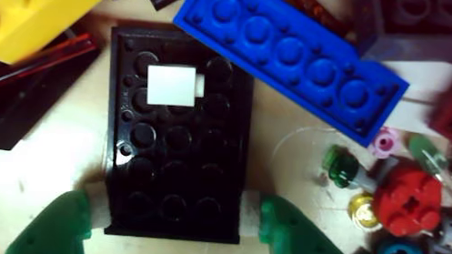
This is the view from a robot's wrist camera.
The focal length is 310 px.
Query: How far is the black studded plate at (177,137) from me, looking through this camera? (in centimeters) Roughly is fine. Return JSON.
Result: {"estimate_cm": 9}
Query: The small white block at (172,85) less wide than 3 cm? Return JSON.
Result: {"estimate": true}
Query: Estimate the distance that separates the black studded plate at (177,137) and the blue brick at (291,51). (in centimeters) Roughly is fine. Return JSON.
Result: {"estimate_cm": 4}
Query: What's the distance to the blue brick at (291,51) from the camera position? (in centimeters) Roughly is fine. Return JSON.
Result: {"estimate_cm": 9}
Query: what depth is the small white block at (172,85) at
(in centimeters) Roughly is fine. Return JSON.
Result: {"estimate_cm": 8}
